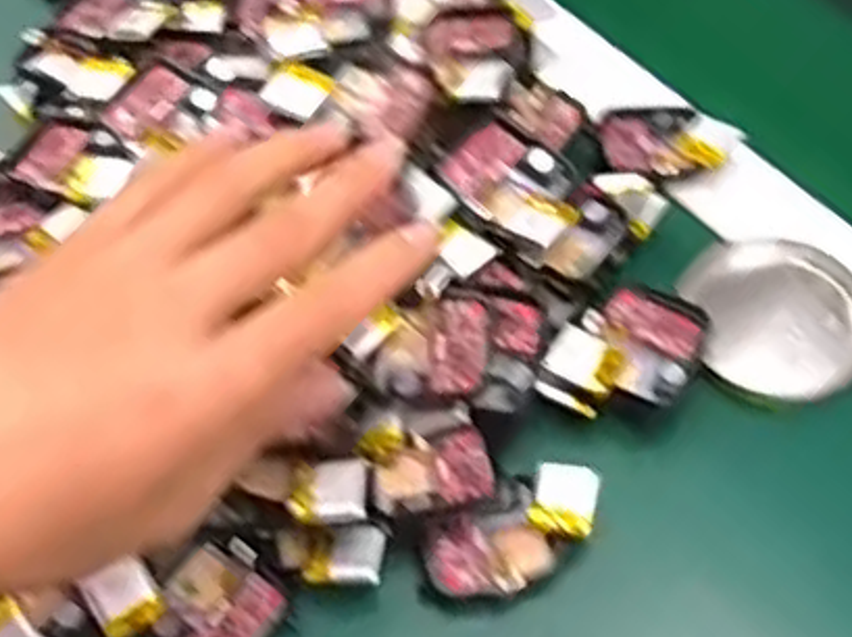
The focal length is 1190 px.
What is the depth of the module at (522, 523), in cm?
37.0
